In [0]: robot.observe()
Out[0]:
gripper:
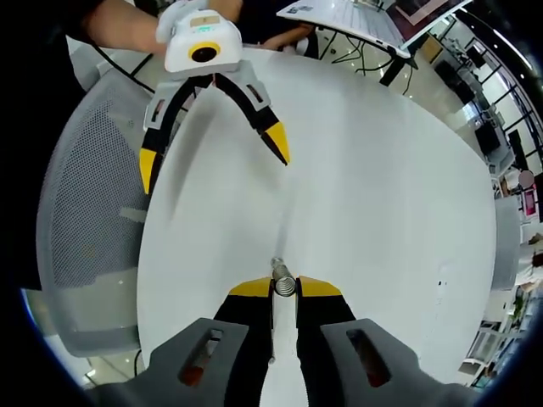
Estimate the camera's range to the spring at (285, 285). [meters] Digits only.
0.116
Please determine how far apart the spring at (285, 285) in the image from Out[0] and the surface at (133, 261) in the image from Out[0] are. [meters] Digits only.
0.276
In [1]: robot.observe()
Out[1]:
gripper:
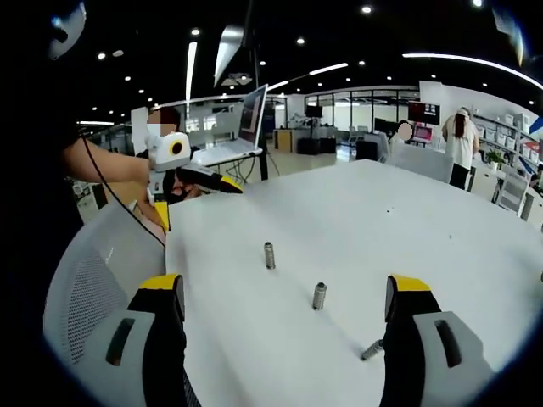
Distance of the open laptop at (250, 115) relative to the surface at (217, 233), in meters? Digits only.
0.501
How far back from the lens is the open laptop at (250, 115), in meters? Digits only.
0.678
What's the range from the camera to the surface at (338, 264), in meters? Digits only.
0.314
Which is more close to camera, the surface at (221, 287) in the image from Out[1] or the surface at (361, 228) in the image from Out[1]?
surface at (221, 287) in the image from Out[1]
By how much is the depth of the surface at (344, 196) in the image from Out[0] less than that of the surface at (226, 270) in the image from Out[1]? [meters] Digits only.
0.053
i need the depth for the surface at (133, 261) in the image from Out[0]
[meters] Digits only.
0.218
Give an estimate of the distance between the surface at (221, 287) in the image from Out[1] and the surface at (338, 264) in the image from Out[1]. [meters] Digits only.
0.218
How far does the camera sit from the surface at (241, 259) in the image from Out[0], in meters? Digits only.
0.226
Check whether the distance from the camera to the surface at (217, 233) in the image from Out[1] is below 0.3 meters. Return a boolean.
false
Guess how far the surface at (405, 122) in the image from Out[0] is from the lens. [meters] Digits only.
0.332
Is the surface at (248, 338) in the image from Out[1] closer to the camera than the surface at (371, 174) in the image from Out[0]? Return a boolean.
true
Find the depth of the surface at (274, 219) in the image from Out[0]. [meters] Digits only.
0.244
